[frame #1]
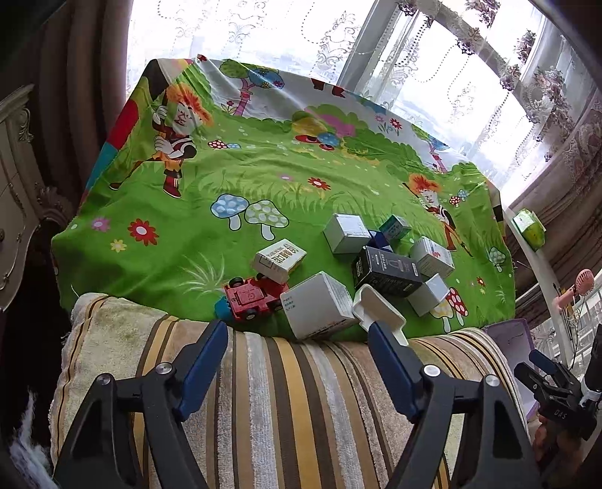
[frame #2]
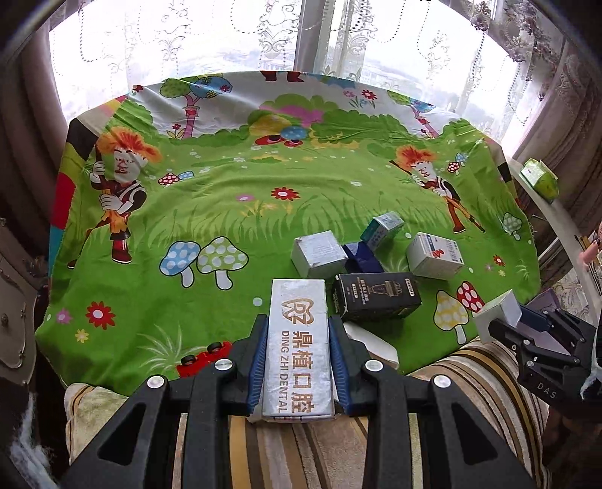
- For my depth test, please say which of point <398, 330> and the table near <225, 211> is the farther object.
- It's the table near <225, 211>.
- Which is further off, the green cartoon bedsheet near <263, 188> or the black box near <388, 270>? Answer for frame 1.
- That's the green cartoon bedsheet.
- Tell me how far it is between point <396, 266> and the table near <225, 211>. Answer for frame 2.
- They're about 9.2 in apart.
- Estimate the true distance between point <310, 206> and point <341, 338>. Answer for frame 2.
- Roughly 9.8 in.
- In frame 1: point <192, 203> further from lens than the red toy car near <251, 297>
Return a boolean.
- true
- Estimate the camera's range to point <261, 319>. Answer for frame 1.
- 7.7 in, roughly.
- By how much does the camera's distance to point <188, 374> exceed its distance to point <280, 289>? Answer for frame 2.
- 1.1 in.
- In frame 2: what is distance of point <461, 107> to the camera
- It's about 19.8 in away.
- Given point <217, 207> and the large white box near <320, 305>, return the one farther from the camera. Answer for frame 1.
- My answer is point <217, 207>.
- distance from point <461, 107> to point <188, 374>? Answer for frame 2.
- They're about 37.0 in apart.
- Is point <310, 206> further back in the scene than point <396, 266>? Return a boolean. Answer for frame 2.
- true
